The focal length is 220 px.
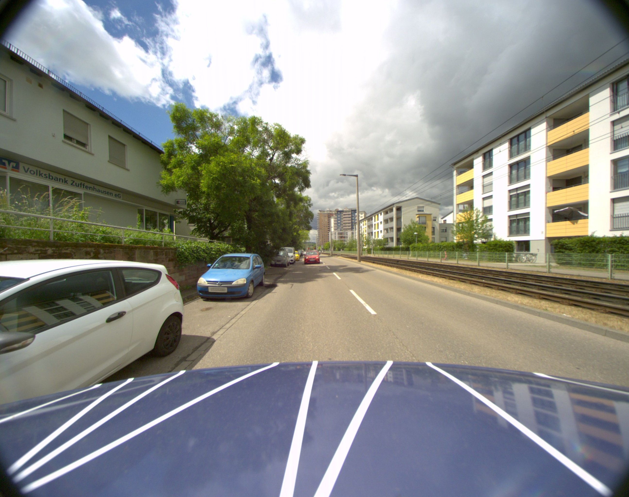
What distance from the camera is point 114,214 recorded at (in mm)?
12151

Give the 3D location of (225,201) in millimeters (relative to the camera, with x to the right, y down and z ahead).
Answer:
(-4244, -2311, 10343)

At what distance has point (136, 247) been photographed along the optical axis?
6300mm

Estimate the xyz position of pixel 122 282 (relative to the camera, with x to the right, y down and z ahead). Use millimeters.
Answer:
(-2447, 405, 2803)

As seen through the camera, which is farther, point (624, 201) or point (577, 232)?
point (577, 232)

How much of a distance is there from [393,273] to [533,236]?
18757 mm

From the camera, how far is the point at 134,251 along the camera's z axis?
5906 mm

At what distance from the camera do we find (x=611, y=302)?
6.29 m

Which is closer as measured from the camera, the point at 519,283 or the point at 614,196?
the point at 519,283

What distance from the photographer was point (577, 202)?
17.7 metres

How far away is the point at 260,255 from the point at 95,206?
29.2 feet

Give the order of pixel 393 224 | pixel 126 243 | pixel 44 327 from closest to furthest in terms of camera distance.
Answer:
pixel 44 327 < pixel 126 243 < pixel 393 224

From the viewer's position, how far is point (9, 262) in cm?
338

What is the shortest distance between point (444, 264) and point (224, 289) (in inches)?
747

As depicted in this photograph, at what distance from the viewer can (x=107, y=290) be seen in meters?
2.56

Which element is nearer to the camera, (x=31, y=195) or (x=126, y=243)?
(x=126, y=243)

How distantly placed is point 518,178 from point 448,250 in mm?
10252

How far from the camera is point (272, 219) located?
12978mm

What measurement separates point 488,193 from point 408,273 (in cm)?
2130

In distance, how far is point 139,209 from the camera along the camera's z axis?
13.6 meters

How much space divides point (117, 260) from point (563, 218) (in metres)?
32.1

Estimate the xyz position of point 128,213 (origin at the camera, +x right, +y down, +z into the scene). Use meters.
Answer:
(-11.08, -2.20, 13.03)

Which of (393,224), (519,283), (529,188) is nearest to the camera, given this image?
(519,283)
